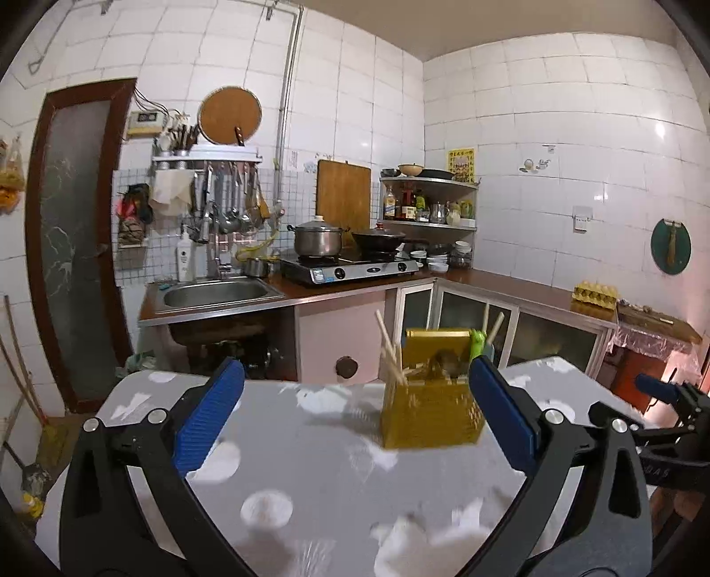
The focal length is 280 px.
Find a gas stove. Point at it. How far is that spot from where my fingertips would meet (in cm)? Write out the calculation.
Where the fingertips would meet: at (354, 354), depth ≈ 13.1 cm
Gas stove: at (353, 265), depth ≈ 131.2 cm
Ahead = object depth - fingertip depth = 131.2 - 13.1 = 118.1 cm
Right of the fingertips ≈ -0.4 cm
Down from the fingertips ≈ -11.6 cm
Straight-line distance = √(ahead² + right² + down²) = √(118.1² + (-0.4)² + (-11.6)²) = 118.7 cm
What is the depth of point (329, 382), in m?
1.33
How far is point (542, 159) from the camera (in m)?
1.42
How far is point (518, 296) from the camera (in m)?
1.23
